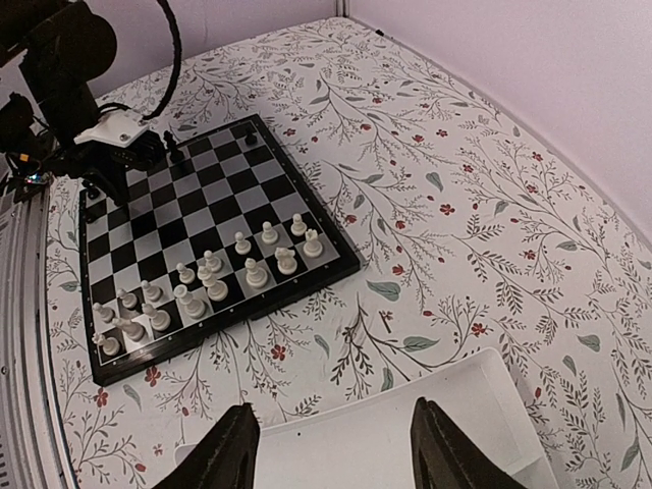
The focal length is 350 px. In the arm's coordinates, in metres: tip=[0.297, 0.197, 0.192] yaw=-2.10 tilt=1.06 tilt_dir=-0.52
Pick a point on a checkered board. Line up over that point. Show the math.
Checkered board: pixel (186, 209)
Where the gripper would land: (336, 443)
Offset right in the picture ≈ -0.160 m
Offset up in the picture ≈ 0.233 m
Picture right, in the arm's axes = (cos(yaw), sin(yaw)) = (cos(-2.10), sin(-2.10)) = (-0.505, -0.863)
Picture up, in the arm's axes = (-sin(yaw), cos(yaw)) = (0.863, -0.505)
Move = offset right × picture right + offset up × picture up = -0.160 × (-0.505, -0.863) + 0.233 × (0.863, -0.505) = (0.282, 0.020) m
New position = tip + move = (0.297, 0.197) + (0.282, 0.020) = (0.579, 0.217) m
Length of the move = √(0.282² + 0.020²) = 0.283 m
Lined up before the move (within 0.02 m)? 0.283 ≥ 0.02, so no
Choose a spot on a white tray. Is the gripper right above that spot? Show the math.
White tray: pixel (354, 445)
Where the gripper would land: (336, 443)
Offset right in the picture ≈ 0.015 m
Offset up in the picture ≈ -0.003 m
Picture right, in the arm's axes = (cos(yaw), sin(yaw)) = (cos(-2.10), sin(-2.10)) = (-0.505, -0.863)
Picture up, in the arm's axes = (-sin(yaw), cos(yaw)) = (0.863, -0.505)
Move = offset right × picture right + offset up × picture up = 0.015 × (-0.505, -0.863) + (-0.003) × (0.863, -0.505) = (-0.010, -0.011) m
New position = tip + move = (0.297, 0.197) + (-0.010, -0.011) = (0.287, 0.186) m
Length of the move = √((-0.010)² + (-0.011)²) = 0.015 m
Lined up (within 0.02 m)? 0.015 < 0.02, so yes
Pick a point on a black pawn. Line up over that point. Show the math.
Black pawn: pixel (177, 157)
Where the gripper would land: (336, 443)
Offset right in the picture ≈ -0.196 m
Offset up in the picture ≈ 0.320 m
Picture right, in the arm's axes = (cos(yaw), sin(yaw)) = (cos(-2.10), sin(-2.10)) = (-0.505, -0.863)
Picture up, in the arm's axes = (-sin(yaw), cos(yaw)) = (0.863, -0.505)
Move = offset right × picture right + offset up × picture up = -0.196 × (-0.505, -0.863) + 0.320 × (0.863, -0.505) = (0.375, 0.008) m
New position = tip + move = (0.297, 0.197) + (0.375, 0.008) = (0.672, 0.205) m
Length of the move = √(0.375² + 0.008²) = 0.375 m
Lined up before the move (within 0.02 m)? 0.375 ≥ 0.02, so no
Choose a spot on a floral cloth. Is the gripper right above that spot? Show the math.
Floral cloth: pixel (490, 249)
Where the gripper would land: (336, 443)
Offset right in the picture ≈ 0.169 m
Offset up in the picture ≈ 0.178 m
Picture right, in the arm's axes = (cos(yaw), sin(yaw)) = (cos(-2.10), sin(-2.10)) = (-0.505, -0.863)
Picture up, in the arm's axes = (-sin(yaw), cos(yaw)) = (0.863, -0.505)
Move = offset right × picture right + offset up × picture up = 0.169 × (-0.505, -0.863) + 0.178 × (0.863, -0.505) = (0.068, -0.236) m
New position = tip + move = (0.297, 0.197) + (0.068, -0.236) = (0.365, -0.039) m
Length of the move = √(0.068² + (-0.236)²) = 0.246 m
Lined up (within 0.02 m)? 0.246 ≥ 0.02, so no
